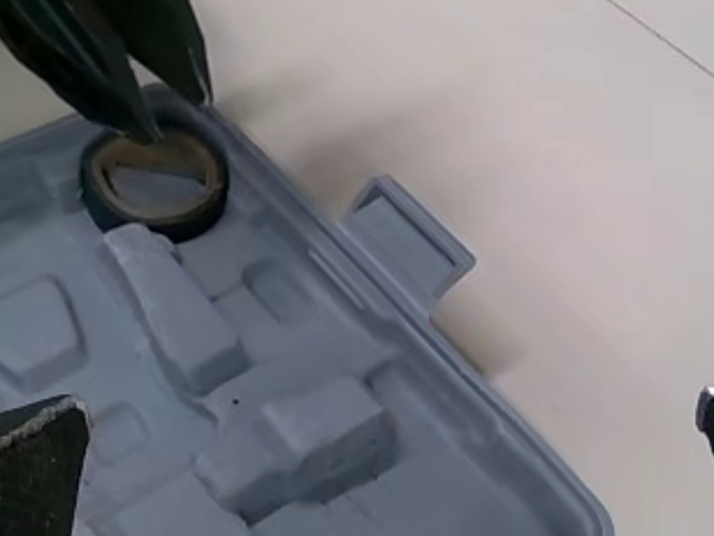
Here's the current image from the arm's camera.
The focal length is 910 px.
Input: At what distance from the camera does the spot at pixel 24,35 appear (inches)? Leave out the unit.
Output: 9.4
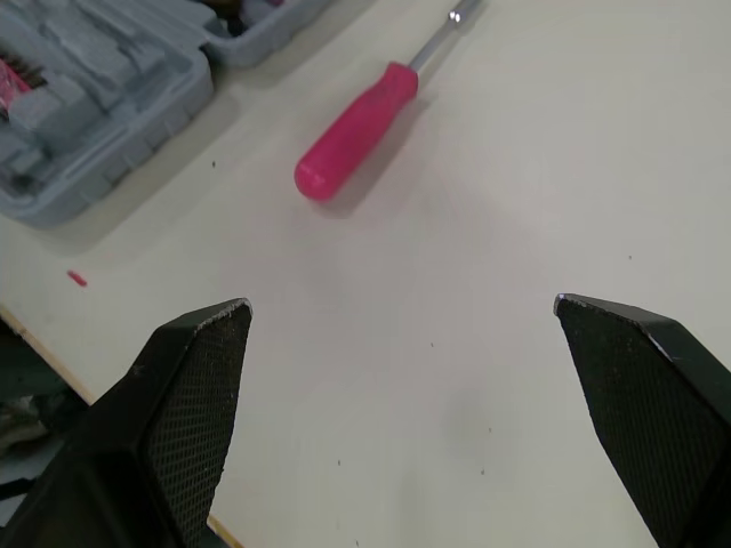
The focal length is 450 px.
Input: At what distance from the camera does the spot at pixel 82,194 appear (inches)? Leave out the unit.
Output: 7.8
